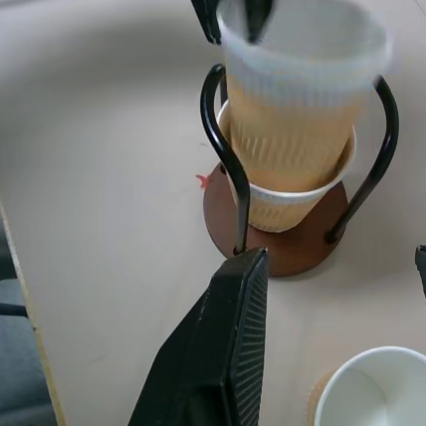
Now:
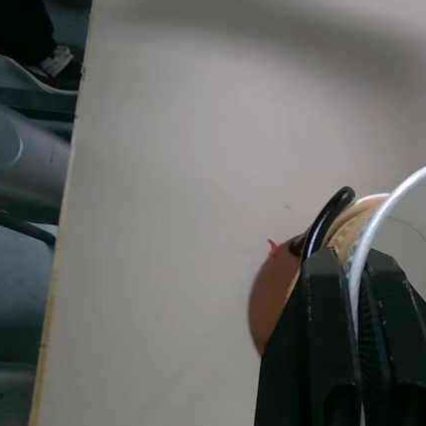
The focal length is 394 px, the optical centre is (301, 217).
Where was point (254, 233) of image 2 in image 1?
[181, 175]
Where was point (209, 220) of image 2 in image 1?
[138, 179]
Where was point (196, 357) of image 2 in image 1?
[173, 291]
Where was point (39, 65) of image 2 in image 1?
out of view
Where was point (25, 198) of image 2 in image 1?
out of view
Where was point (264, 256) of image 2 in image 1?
[198, 190]
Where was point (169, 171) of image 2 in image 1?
[85, 153]
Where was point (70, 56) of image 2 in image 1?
out of view
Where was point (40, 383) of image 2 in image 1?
[46, 365]
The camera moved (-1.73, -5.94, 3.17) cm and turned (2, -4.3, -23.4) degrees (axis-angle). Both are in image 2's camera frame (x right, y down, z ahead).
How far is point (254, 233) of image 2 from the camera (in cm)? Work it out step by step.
Same point in image 1: (181, 175)
Lens distortion: small
Without the rotation = (181, 175) rotated by (-2, 4.3, 23.4) degrees = (235, 152)
Disparity in y = 152 − 233 = -81 px
Pixels from centre = 152 − 217 = -65 px
Depth = (focal length × move down − pixels from centre × move ahead) / disparity = (394 × (-5.94) − (-65) × 3.17) / (-81) = (-2340.36 − (-206.05)) / (-81) = -2134.31 / (-81) = 26.3 cm
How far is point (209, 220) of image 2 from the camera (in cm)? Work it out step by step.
Same point in image 1: (138, 179)
Lens distortion: small
Without the rotation = (138, 179) rotated by (-2, 4.3, 23.4) degrees = (196, 139)
Disparity in y = 139 − 220 = -81 px
Pixels from centre = 139 − 217 = -78 px
Depth = (focal length × move down − pixels from centre × move ahead) / disparity = (394 × (-5.94) − (-78) × 3.17) / (-81) = (-2340.36 − (-247.26)) / (-81) = -2093.1 / (-81) = 25.8 cm
